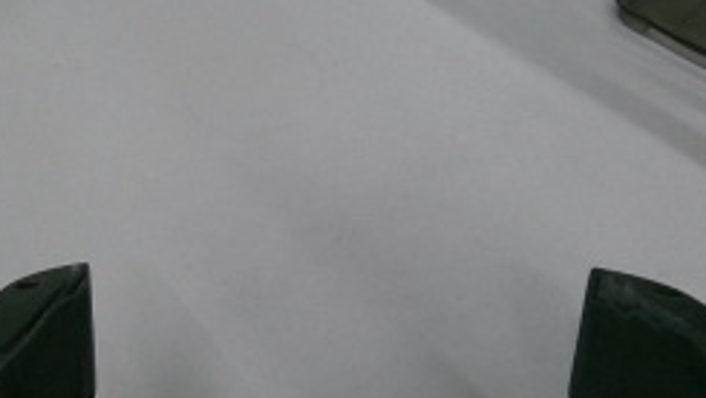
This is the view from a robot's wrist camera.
Please verify whether the lens is less than 300 mm from the surface at (x=520, y=209). Yes or no?
Yes.

What's the straight distance from the surface at (x=520, y=209) over to the surface at (x=341, y=30)?
~78 mm.

What is the depth value of the surface at (x=672, y=113)?
~168 mm.

how far is it the surface at (x=595, y=4) to the surface at (x=96, y=261)
~157 mm.

I want to know how far the surface at (x=595, y=4) is from the camera.
~197 mm.

